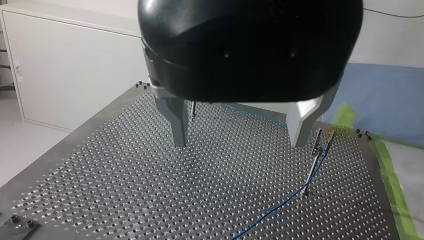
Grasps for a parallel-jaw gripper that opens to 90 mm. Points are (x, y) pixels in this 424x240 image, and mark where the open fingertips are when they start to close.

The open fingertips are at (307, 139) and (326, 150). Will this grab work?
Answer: Yes

